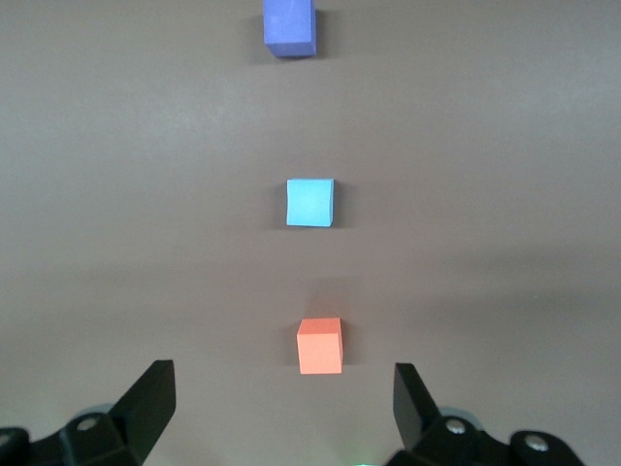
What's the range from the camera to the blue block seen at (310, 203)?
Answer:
I'd say 51.5 cm.
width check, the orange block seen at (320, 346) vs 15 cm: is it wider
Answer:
No
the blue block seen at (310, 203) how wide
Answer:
roughly 6.4 cm
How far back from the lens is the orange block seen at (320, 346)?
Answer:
54.7 cm, roughly.
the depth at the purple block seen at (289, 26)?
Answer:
The depth is 46.6 cm.
